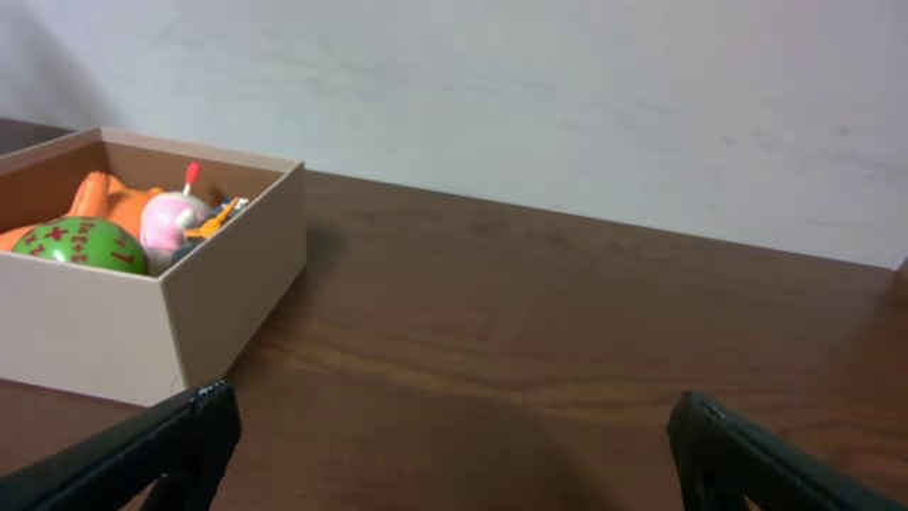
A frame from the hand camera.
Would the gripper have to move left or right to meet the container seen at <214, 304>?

left

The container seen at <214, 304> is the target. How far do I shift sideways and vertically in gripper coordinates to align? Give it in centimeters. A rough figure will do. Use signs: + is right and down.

-15, 8

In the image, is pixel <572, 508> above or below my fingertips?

below

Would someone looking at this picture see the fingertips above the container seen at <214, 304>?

no

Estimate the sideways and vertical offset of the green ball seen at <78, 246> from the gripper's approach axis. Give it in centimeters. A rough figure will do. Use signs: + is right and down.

-21, 3

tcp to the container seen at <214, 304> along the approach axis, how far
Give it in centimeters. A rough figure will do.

17

